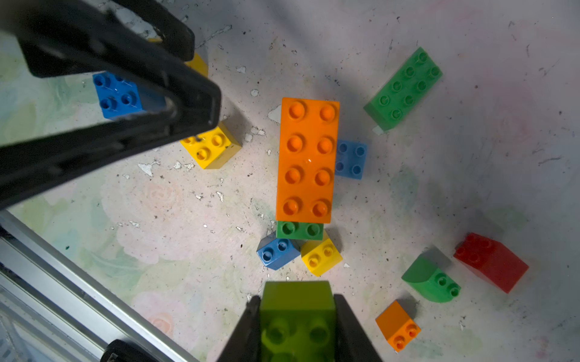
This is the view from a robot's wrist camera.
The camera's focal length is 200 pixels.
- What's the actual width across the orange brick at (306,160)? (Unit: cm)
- 3.1cm
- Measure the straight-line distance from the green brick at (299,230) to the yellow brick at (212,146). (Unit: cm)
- 9.6cm
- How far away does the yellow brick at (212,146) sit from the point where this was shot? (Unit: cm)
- 16.5cm
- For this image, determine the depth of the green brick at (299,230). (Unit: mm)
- 133mm
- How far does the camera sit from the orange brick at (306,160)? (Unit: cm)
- 11.1cm
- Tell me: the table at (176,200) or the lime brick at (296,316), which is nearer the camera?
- the lime brick
